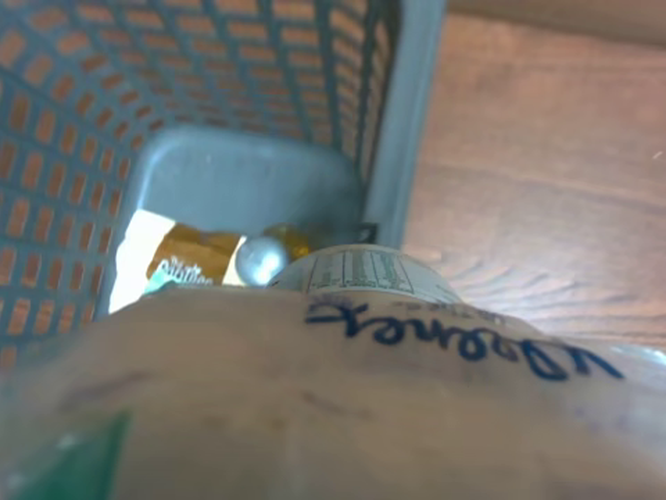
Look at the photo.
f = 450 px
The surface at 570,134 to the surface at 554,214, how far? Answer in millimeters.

86 millimetres.

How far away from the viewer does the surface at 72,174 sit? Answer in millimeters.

380 millimetres.

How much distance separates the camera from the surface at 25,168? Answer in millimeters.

339 millimetres.

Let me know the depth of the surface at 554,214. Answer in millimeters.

433 millimetres.

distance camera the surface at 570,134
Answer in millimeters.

442 millimetres.

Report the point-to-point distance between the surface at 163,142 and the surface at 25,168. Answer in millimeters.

137 millimetres.

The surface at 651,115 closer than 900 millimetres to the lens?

Yes.

